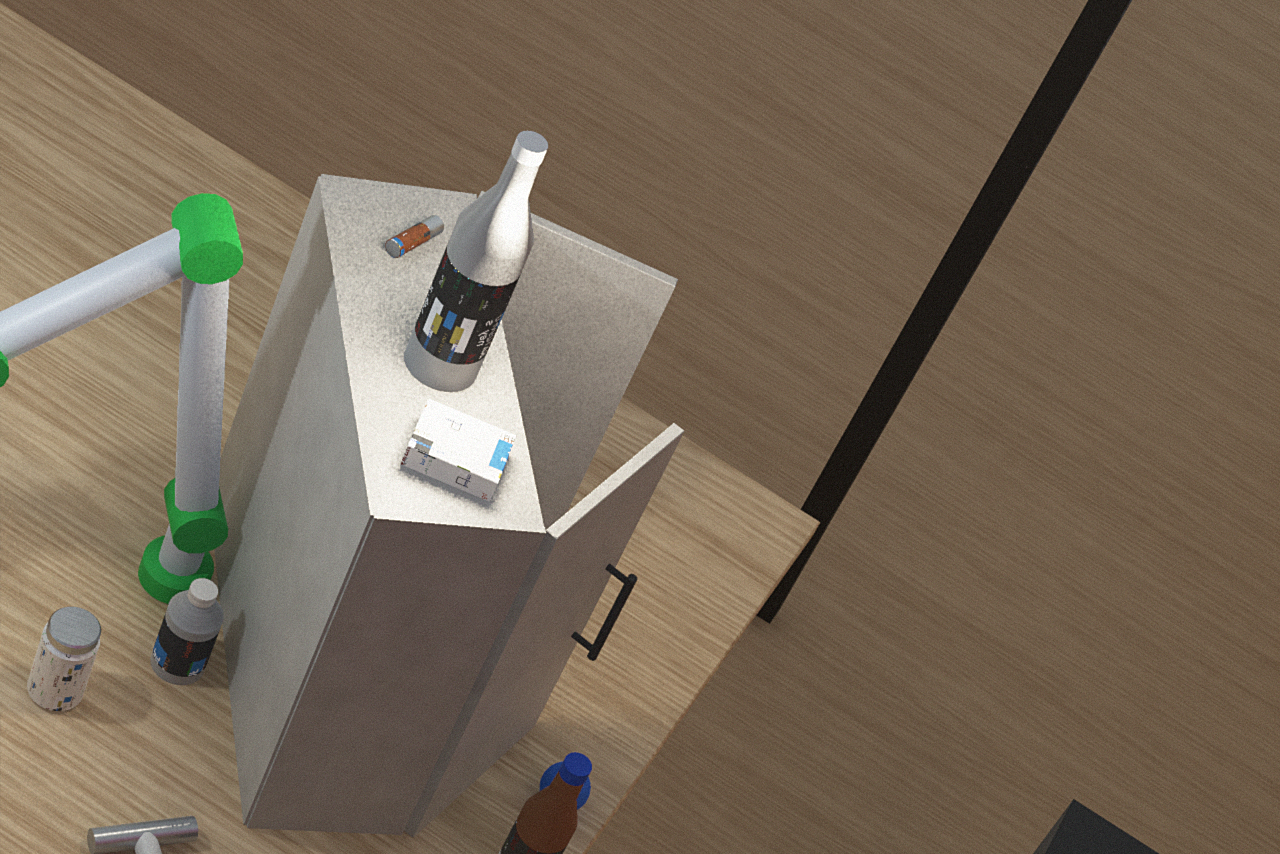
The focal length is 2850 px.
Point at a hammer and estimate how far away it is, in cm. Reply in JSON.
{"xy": [142, 835], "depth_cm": 291.5}
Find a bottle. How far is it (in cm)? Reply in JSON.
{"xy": [188, 634], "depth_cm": 303.3}
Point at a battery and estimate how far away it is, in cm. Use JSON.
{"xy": [414, 236], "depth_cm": 291.6}
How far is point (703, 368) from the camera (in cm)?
515.3
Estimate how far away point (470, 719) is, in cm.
291.3
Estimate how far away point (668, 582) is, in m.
3.448
